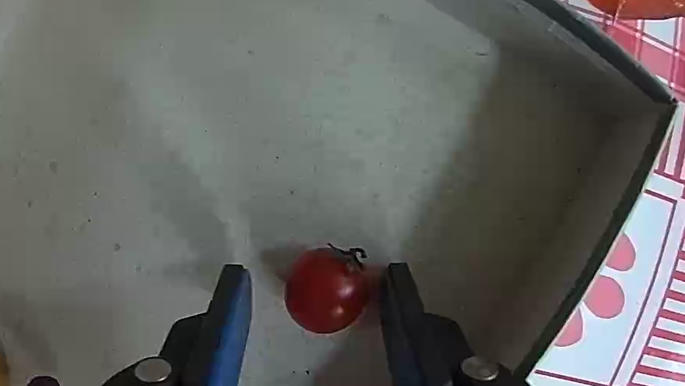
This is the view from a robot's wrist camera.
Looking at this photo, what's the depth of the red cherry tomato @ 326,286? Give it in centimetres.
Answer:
Around 11.8 centimeters
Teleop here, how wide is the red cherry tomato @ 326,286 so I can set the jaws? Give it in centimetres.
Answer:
Around 2.2 centimeters
